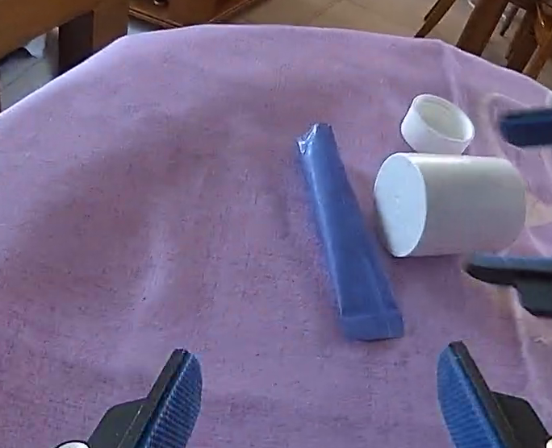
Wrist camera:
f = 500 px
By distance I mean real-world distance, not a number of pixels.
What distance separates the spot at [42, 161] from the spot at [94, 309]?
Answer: Approximately 6.8 cm
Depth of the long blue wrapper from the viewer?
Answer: Approximately 18.2 cm
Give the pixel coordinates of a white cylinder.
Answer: [449, 204]
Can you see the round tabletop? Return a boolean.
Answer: True
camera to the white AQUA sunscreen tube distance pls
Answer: Not in view
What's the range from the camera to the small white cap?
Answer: Approximately 24.1 cm
